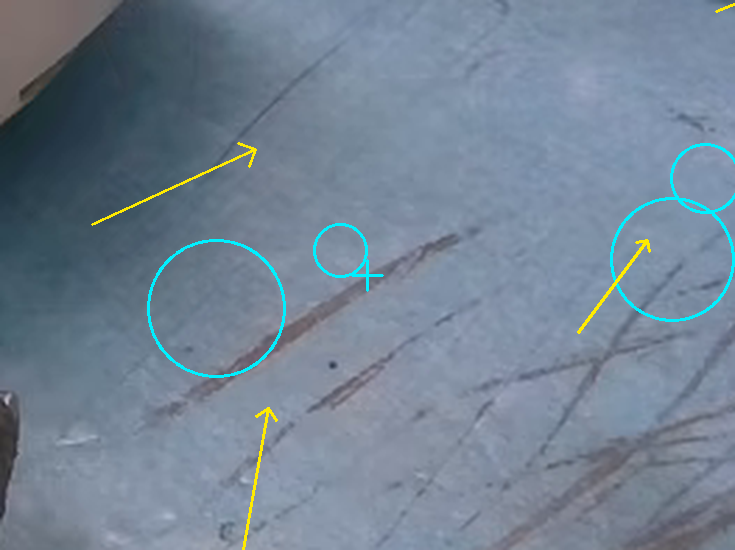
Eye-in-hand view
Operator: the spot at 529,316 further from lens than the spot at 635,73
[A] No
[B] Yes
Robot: A
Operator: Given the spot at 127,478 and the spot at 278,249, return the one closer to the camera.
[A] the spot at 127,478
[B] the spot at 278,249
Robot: A
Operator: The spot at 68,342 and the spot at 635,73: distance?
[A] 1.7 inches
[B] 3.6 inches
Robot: B
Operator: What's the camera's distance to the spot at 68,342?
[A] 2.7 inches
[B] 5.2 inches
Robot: B
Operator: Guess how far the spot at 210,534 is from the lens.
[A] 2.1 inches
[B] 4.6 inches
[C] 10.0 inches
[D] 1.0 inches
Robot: B
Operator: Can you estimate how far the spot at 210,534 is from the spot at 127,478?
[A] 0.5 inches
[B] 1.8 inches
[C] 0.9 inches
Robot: A
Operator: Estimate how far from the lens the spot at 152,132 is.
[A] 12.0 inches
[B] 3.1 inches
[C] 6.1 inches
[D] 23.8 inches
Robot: C
